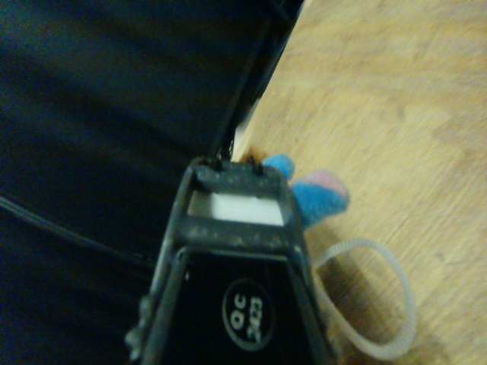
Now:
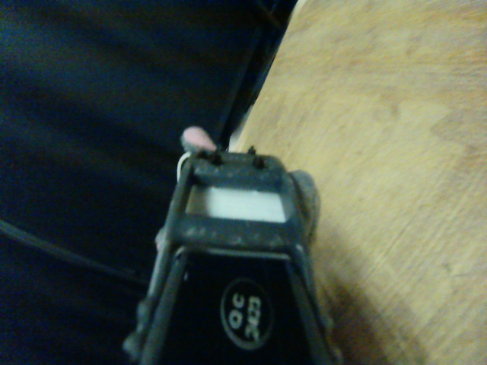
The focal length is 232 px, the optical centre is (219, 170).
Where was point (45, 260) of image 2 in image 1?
[56, 243]
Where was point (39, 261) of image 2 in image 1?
[50, 245]
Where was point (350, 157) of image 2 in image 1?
[356, 154]
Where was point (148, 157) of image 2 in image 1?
[155, 146]
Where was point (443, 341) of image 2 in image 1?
[434, 320]
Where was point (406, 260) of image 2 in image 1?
[404, 249]
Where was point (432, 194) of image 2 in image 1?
[431, 191]
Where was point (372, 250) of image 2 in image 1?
[373, 240]
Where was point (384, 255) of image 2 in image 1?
[384, 244]
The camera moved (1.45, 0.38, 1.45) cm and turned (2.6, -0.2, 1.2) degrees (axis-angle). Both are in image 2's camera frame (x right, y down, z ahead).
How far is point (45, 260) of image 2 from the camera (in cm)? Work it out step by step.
In image 1: (56, 243)
Lens distortion: too large to triangulate
Depth by eye ≈ 53.6 cm
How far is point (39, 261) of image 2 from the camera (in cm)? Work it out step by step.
In image 1: (50, 245)
Lens distortion: too large to triangulate
Depth by eye ≈ 53.4 cm
